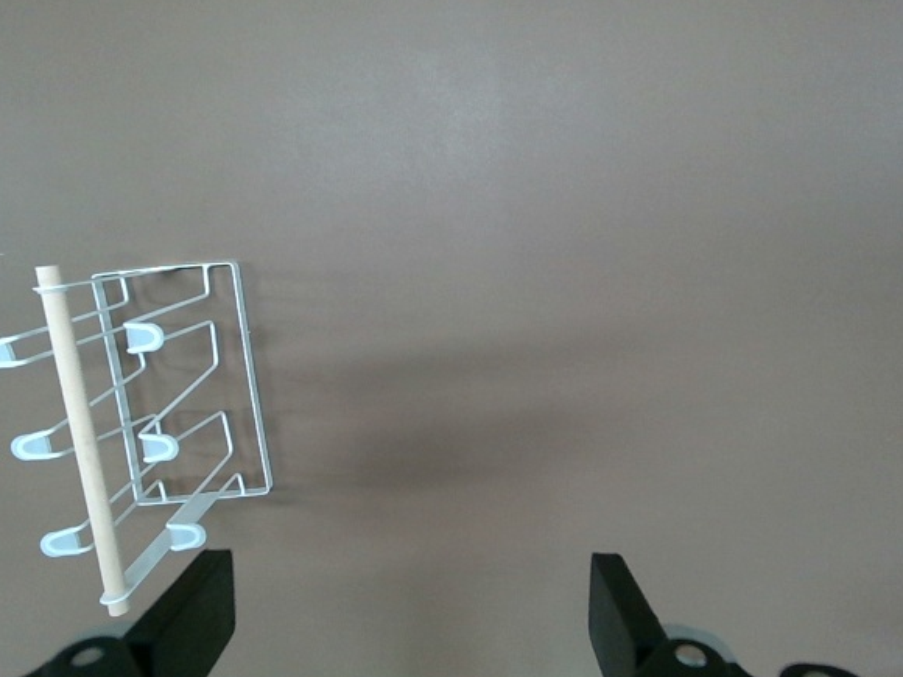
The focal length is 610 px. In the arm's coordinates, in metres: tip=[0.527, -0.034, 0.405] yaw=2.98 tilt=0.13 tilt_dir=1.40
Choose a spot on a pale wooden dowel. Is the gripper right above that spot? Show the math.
Pale wooden dowel: pixel (49, 276)
Where the gripper would land: (442, 304)
Offset right in the picture ≈ -0.249 m
Offset up in the picture ≈ 0.053 m
Picture right, in the arm's axes = (cos(yaw), sin(yaw)) = (cos(2.98), sin(2.98)) = (-0.987, 0.161)
Picture up, in the arm's axes = (-sin(yaw), cos(yaw)) = (-0.161, -0.987)
Move = offset right × picture right + offset up × picture up = -0.249 × (-0.987, 0.161) + 0.053 × (-0.161, -0.987) = (0.237, -0.092) m
Goal = tip + move = (0.527, -0.034) + (0.237, -0.092) = (0.764, -0.126) m
Distance to move = √(0.237² + (-0.092)²) = 0.254 m
Lined up (within 0.02 m)? 0.254 ≥ 0.02, so no
